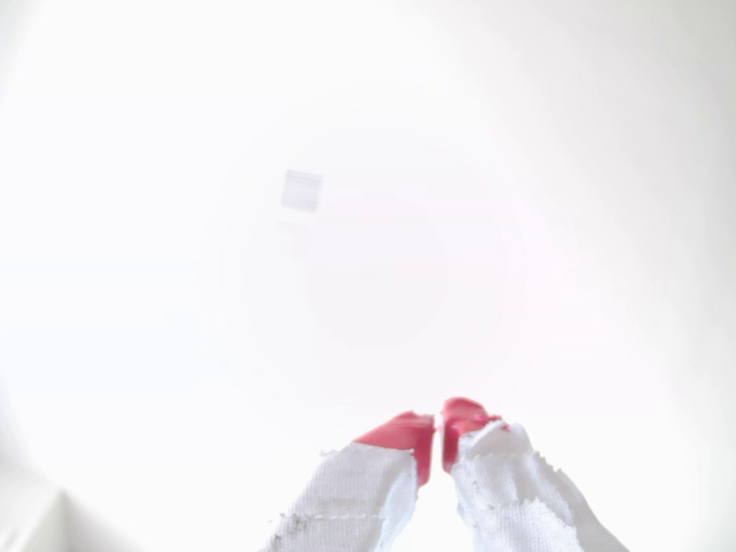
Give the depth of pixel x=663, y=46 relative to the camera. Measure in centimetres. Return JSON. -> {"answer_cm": 88}
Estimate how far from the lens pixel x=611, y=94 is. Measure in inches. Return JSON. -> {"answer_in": 36}
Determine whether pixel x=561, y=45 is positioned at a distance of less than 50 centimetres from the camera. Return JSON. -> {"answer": false}
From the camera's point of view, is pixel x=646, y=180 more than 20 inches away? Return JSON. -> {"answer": true}
